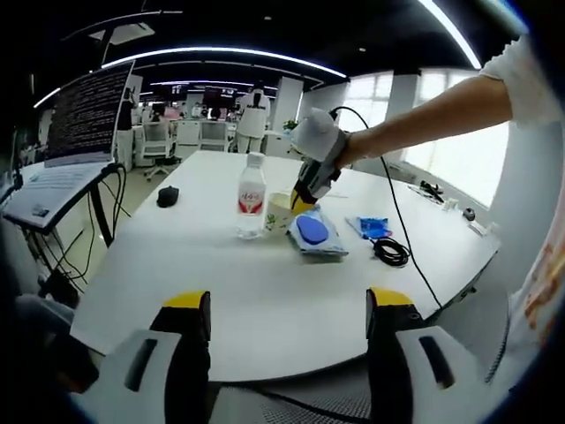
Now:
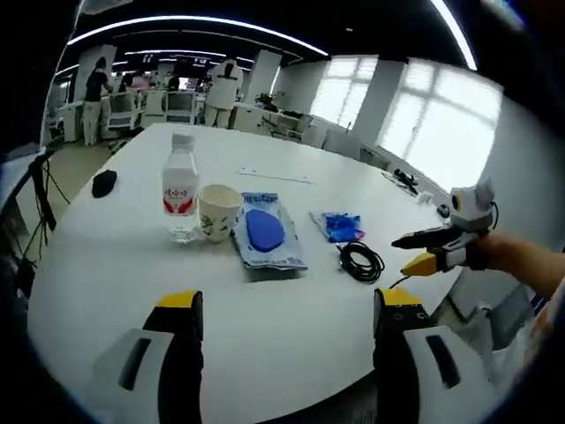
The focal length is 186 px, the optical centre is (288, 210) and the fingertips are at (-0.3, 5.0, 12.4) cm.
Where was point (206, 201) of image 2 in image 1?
[274, 203]
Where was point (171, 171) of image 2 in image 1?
[246, 181]
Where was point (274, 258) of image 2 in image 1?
[323, 247]
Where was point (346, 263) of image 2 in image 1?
[379, 252]
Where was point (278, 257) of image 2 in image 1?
[325, 246]
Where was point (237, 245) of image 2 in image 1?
[294, 238]
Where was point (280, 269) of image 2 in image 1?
[328, 253]
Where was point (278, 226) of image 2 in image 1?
[322, 227]
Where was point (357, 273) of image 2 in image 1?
[388, 260]
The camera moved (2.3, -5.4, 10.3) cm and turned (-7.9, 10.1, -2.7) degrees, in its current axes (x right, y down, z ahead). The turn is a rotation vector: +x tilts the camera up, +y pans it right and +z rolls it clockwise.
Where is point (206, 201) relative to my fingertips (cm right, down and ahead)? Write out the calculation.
Same point in image 1: (274, 203)
Lens distortion: too large to triangulate
Estimated depth ≈ 25.2 cm
Right of the camera ≈ -11.9 cm
Down from the camera ≈ -1.2 cm
From the fingertips = (right, down, depth) − fingertips = (-11.9, -1.2, 25.2) − (-0.3, 5.0, 12.4) = (-11.6, -6.2, 12.8) cm
Between the fingers? no
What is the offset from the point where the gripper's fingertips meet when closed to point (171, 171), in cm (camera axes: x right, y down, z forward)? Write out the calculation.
Same point in image 1: (246, 181)
Lens distortion: too large to triangulate
Estimated depth ≈ 20.0 cm
Right of the camera ≈ -14.9 cm
Down from the camera ≈ -4.9 cm
From the fingertips = (right, down, depth) − fingertips = (-14.9, -4.9, 20.0) − (-0.3, 5.0, 12.4) = (-14.6, -9.9, 7.6) cm
Between the fingers? no
